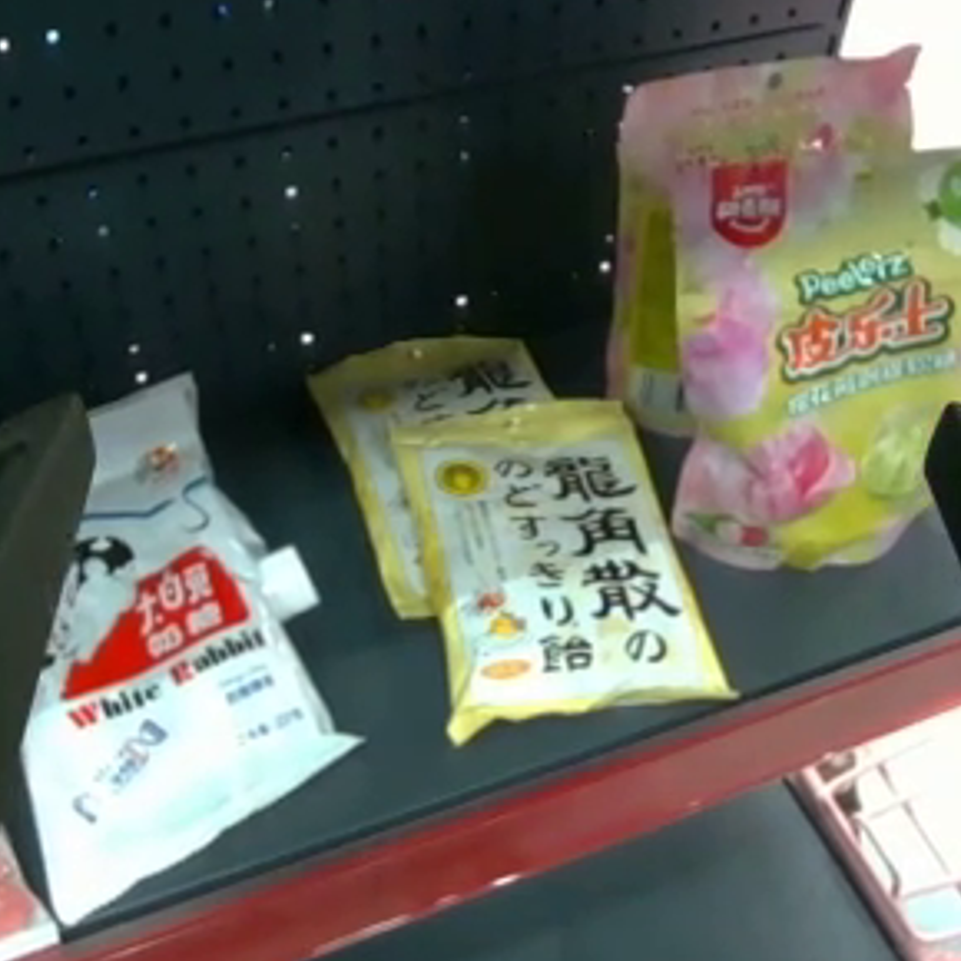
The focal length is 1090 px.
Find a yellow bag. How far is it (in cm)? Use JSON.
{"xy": [551, 561], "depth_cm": 52.7}
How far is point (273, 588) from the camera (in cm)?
51.4
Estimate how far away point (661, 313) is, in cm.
55.9
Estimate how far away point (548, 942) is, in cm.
81.3
